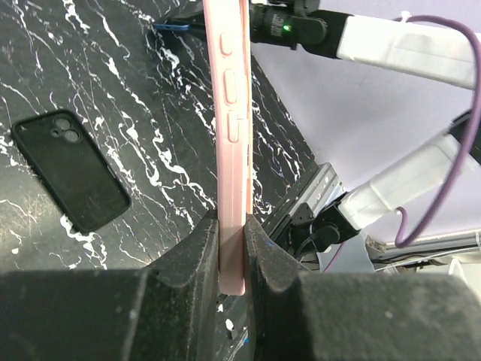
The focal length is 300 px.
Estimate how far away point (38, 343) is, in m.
0.029
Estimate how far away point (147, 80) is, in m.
0.483
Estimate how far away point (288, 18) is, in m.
0.429
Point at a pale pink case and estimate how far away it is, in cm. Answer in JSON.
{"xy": [226, 15], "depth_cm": 9.8}
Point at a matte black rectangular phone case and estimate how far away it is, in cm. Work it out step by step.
Pixel: (54, 142)
Opposite edges: (37, 116), (108, 222)
Apparent size = √((108 - 37)² + (222 - 116)²) = 128 px
True size ≈ 15.2 cm
Depth = focal length · true size / apparent size = 300 · 15.2 / 128 = 35.6 cm
